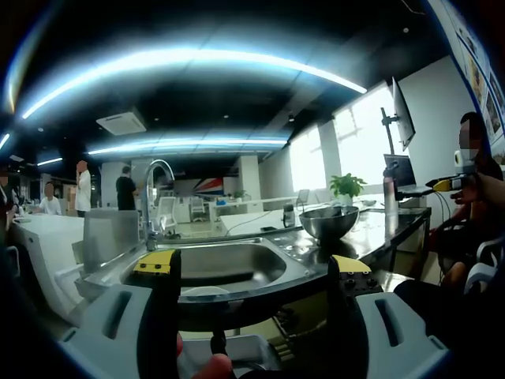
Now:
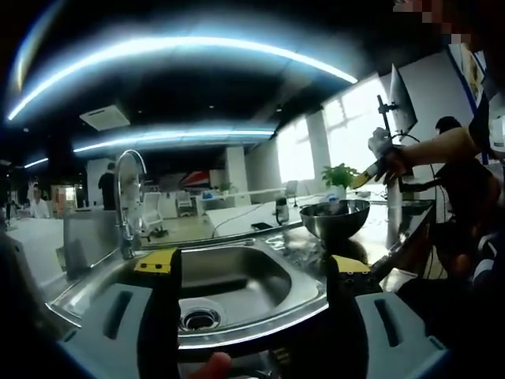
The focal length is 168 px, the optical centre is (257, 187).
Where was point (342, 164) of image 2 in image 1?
[349, 174]
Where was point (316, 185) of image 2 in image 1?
[328, 195]
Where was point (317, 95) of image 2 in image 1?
[328, 104]
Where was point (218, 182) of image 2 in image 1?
[231, 190]
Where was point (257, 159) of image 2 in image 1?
[271, 168]
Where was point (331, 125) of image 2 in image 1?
[341, 135]
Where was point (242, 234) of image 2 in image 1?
[251, 234]
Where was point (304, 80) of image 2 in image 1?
[315, 91]
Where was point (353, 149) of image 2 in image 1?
[363, 158]
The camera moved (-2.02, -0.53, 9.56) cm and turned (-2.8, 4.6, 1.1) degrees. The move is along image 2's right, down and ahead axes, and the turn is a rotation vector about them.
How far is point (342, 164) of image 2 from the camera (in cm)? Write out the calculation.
In image 1: (349, 174)
Lens distortion: too large to triangulate
Depth ≈ 139.8 cm
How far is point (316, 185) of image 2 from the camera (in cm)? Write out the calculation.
In image 1: (328, 195)
Lens distortion: small
Without the rotation = (328, 195) rotated by (2.8, -4.6, -1.1) degrees = (313, 185)
Disparity in x = 313 - 316 = -3 px, too small to triangulate
Depth ≈ 380.5 cm
